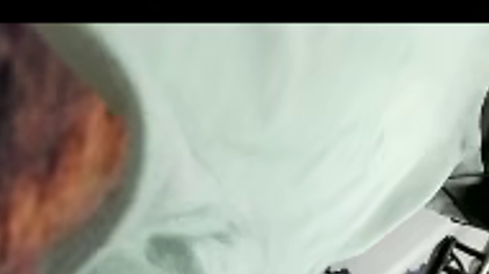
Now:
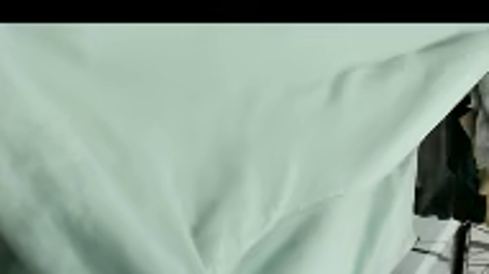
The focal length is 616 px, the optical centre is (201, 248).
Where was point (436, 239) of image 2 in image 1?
[439, 225]
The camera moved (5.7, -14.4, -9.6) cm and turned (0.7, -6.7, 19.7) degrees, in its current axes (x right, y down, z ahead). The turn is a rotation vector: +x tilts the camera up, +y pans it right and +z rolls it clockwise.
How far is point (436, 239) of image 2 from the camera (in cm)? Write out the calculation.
In image 1: (439, 225)
Lens distortion: small
Without the rotation = (439, 225) rotated by (-0.7, 6.7, -19.7) degrees = (502, 136)
Parallax in y = 136 − 239 = -103 px
Pixels from centre = 136 − 248 = -112 px
Depth = (focal length × move down − pixels from centre × move ahead) / parallax = (616 × (-14.4) − (-112) × (-9.6)) / (-103) = (-8870.4 − 1075.2) / (-103) = -9945.6 / (-103) = 96.6 cm
